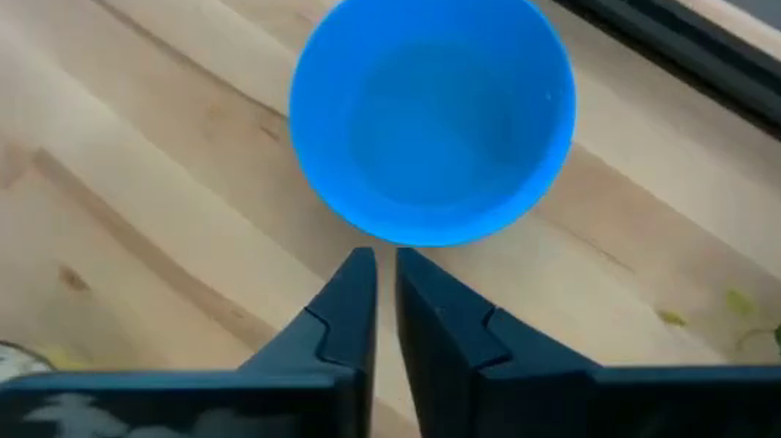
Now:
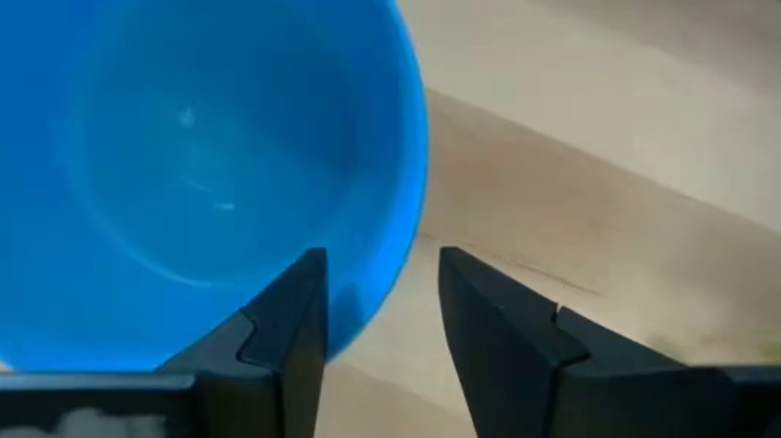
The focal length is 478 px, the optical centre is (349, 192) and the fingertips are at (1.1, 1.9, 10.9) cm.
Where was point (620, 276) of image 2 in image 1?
[648, 262]
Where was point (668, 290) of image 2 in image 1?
[675, 278]
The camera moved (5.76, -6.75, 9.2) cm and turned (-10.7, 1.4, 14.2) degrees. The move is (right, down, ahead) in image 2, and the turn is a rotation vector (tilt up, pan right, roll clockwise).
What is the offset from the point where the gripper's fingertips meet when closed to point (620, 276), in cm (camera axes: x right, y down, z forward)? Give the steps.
Same point in image 1: (648, 262)
Lens distortion: small
Corrected for the turn = (648, 262) rotated by (10.7, -1.4, -14.2) degrees = (630, 100)
Shift in y = 100 - 276 = -176 px
Pixels from centre = 100 - 192 = -92 px
Depth = (focal length · move down - pixels from centre · move ahead) / shift = (478 · (-6.75) - (-92) · 9.2) / (-176) = (-3226.5 - (-846.4)) / (-176) = -2380.1 / (-176) = 13.5 cm
Right of the camera = (x - centre x) · depth / focal length = (620 - 349) · 13.5 / 478 = 7.7 cm
Down from the camera = (y - centre y) · depth / focal length = (276 - 192) · 13.5 / 478 = 2.4 cm
From the fingertips = (right, down, depth) - fingertips = (7.7, 2.4, 13.5) - (1.1, 1.9, 10.9) = (6.6, 0.5, 2.6) cm
Between the fingers? no
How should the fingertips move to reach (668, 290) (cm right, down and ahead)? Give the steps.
Same point in image 1: (675, 278)
Lens distortion: small
Corrected for the turn = (675, 278) rotated by (10.7, -1.4, -14.2) degrees = (658, 109)
Shift in y = 109 - 290 = -181 px
Pixels from centre = 109 - 192 = -83 px
Depth = (focal length · move down - pixels from centre · move ahead) / shift = (478 · (-6.75) - (-83) · 9.2) / (-181) = (-3226.5 - (-763.6)) / (-181) = -2462.9 / (-181) = 13.6 cm
Right of the camera = (x - centre x) · depth / focal length = (668 - 349) · 13.6 / 478 = 9.1 cm
Down from the camera = (y - centre y) · depth / focal length = (290 - 192) · 13.6 / 478 = 2.8 cm
From the fingertips = (right, down, depth) - fingertips = (9.1, 2.8, 13.6) - (1.1, 1.9, 10.9) = (8.0, 0.9, 2.7) cm
Between the fingers? no
